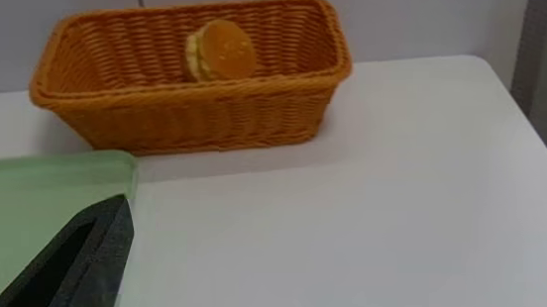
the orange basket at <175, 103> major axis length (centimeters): 29
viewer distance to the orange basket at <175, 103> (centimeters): 57
